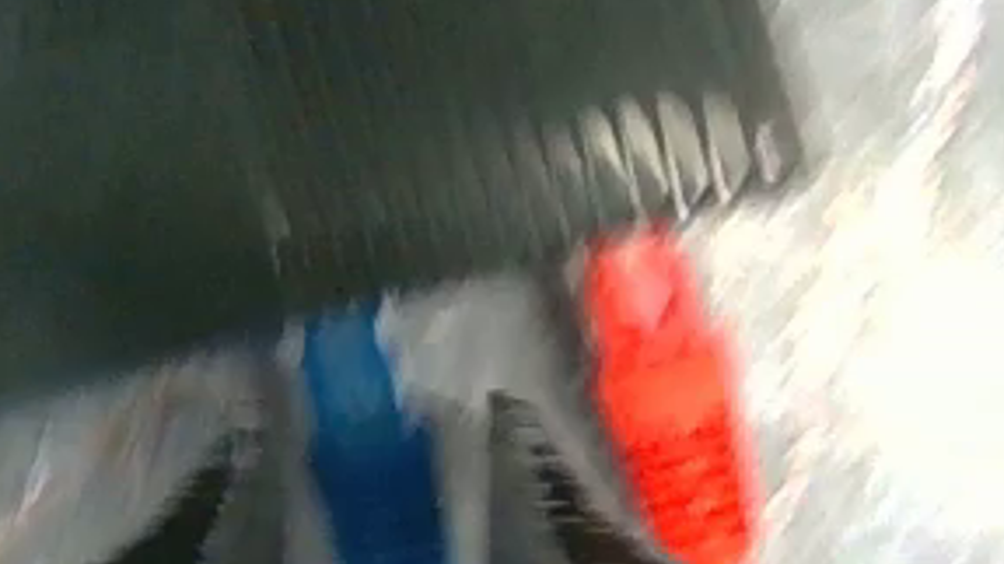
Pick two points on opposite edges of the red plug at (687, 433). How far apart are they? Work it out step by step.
Real size ≈ 1.3 cm
Edges: (617, 445), (741, 425)
Size in the image = √((741 − 617)² + (445 − 425)²) = 126 px
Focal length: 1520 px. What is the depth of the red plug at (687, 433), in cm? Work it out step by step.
Distance = focal length × real size / size in the image = 1520 × 1.3 / 126 = 15.7 cm
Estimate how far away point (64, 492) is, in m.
0.168
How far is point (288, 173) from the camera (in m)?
0.142
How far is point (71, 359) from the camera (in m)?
0.142
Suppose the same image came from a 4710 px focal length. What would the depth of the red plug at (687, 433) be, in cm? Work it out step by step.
Distance = focal length × real size / size in the image = 4710 × 1.3 / 126 = 48.6 cm
